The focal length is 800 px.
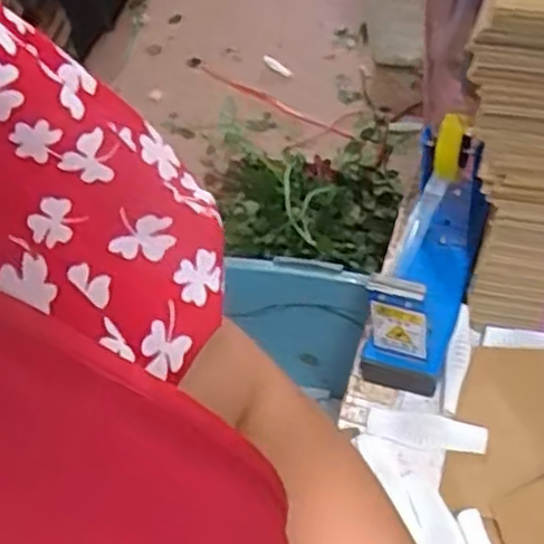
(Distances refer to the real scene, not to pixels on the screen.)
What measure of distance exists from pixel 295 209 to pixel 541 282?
1.386 m

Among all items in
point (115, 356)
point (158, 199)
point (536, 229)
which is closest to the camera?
point (115, 356)

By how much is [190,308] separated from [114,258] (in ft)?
0.100

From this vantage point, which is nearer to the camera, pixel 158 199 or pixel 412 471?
pixel 158 199

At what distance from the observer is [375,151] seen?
237.8cm

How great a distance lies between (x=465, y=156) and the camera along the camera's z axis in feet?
2.133

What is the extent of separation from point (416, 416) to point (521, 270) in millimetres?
138

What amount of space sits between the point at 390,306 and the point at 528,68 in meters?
0.193

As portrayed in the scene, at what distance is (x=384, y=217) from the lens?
6.395 ft

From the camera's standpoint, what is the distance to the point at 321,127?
250.7 cm

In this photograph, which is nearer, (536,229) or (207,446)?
(207,446)

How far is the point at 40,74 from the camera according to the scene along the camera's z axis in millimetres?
224

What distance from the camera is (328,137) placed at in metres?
2.477

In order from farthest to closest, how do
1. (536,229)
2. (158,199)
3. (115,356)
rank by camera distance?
(536,229) → (158,199) → (115,356)

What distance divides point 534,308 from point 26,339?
495 mm

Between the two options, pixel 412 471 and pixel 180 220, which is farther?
pixel 412 471

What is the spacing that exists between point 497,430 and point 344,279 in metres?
0.813

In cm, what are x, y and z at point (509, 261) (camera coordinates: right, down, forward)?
(18.0, -0.8, 59.2)

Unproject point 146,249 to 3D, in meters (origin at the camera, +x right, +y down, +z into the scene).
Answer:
(-0.038, -0.006, 0.261)

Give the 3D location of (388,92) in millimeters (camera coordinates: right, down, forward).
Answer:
(405, -612, 2792)

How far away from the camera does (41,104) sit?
223 mm

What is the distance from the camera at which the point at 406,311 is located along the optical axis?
57.9 cm

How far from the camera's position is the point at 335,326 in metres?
1.454
